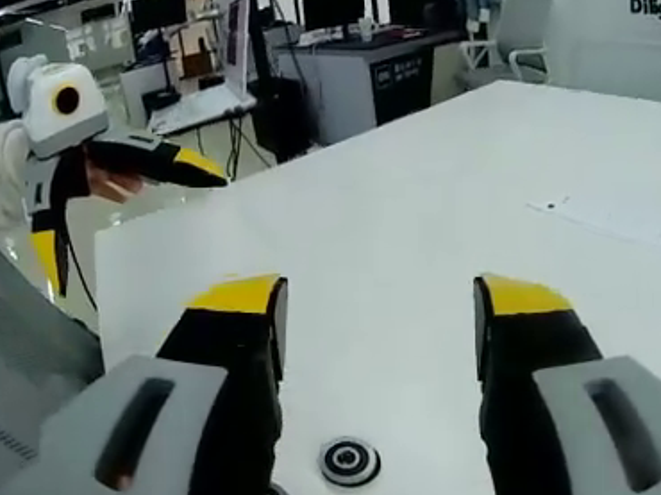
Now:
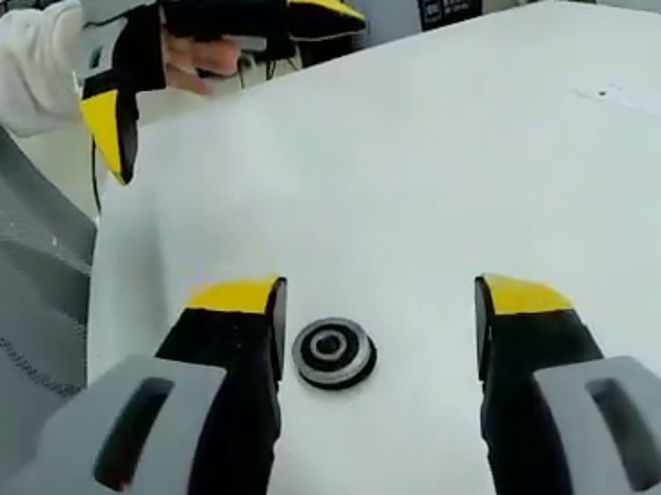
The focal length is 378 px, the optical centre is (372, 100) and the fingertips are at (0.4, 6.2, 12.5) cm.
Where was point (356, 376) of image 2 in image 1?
[368, 477]
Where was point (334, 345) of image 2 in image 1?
[350, 458]
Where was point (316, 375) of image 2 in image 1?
[337, 477]
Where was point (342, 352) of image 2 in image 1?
[356, 463]
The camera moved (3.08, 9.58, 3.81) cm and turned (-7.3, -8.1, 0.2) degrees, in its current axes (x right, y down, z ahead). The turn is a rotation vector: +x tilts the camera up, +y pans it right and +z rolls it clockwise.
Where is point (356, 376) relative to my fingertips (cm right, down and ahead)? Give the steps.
In image 1: (368, 477)
Lens distortion: significant, but it mostly cancels in the depth
Without the rotation = (368, 477) rotated by (7.3, 8.1, -0.2) degrees = (420, 394)
Disparity in x = 420 - 356 = 64 px
Pixels from centre = 420 - 372 = 48 px
Depth = (focal length · move right - pixels from centre · move ahead) / disparity = (378 · 3.08 - 48 · 3.81) / 64 = (1164.24 - 182.88) / 64 = 981.36 / 64 = 15.3 cm
Right of the camera ≈ -0.8 cm
Down from the camera ≈ 13.8 cm
From the fingertips = (right, down, depth) - fingertips = (-0.8, 13.8, 15.3) - (0.4, 6.2, 12.5) = (-1.2, 7.6, 2.8) cm
Is that point where the fingertips would close? no
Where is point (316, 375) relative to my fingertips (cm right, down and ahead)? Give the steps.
In image 1: (337, 477)
Lens distortion: significant, but it mostly cancels in the depth
Without the rotation = (337, 477) rotated by (7.3, 8.1, -0.2) degrees = (393, 391)
Disparity in x = 393 - 316 = 77 px
Pixels from centre = 393 - 372 = 21 px
Depth = (focal length · move right - pixels from centre · move ahead) / disparity = (378 · 3.08 - 21 · 3.81) / 77 = (1164.24 - 80.01) / 77 = 1084.23 / 77 = 14.1 cm
Right of the camera ≈ -2.6 cm
Down from the camera ≈ 12.8 cm
From the fingertips = (right, down, depth) - fingertips = (-2.6, 12.8, 14.1) - (0.4, 6.2, 12.5) = (-3.0, 6.6, 1.6) cm
Is that point where the fingertips would close? no
